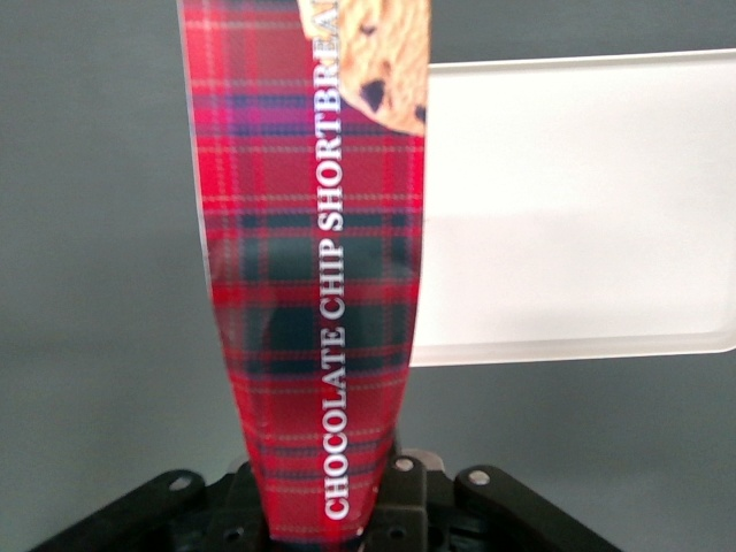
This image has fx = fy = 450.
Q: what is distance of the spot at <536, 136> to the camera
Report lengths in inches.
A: 15.3
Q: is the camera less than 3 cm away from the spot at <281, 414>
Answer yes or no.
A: No.
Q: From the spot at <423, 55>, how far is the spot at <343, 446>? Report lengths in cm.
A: 6.4
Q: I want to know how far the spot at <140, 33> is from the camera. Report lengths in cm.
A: 36.8
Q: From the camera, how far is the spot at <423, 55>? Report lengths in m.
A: 0.064
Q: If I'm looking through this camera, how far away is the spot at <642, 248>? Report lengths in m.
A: 0.406
